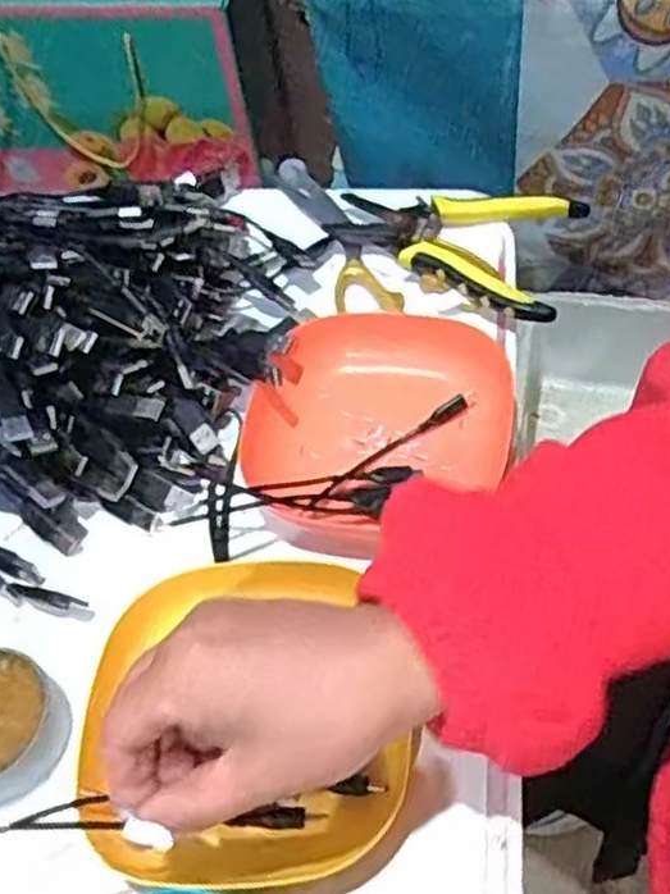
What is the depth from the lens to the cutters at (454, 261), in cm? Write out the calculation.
Edge pixels: (333, 237), (554, 308)
Real size across the line of sight: about 15.0 cm
Size in pixels = sqrt((554 - 333)^2 + (308 - 237)^2) = 232 px
Focal length: about 880 px
Depth = focal length * real size / size in pixels = 880 * 15.0 / 232 = 56.9 cm
